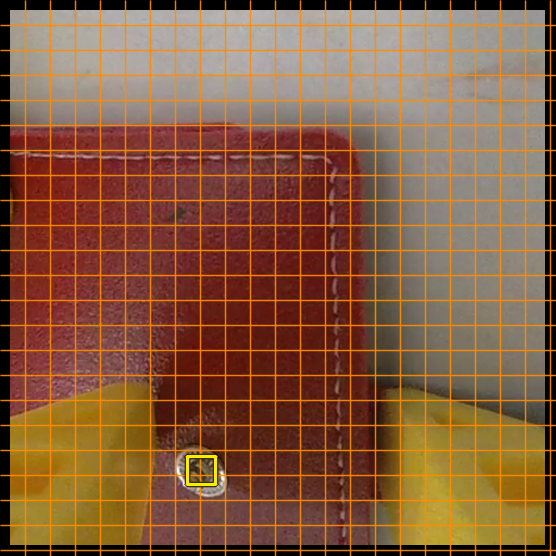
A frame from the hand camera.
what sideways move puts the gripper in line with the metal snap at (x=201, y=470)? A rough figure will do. Looks like 11 millimetres to the left.
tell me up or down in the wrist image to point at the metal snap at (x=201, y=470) Down, in the camera frame.
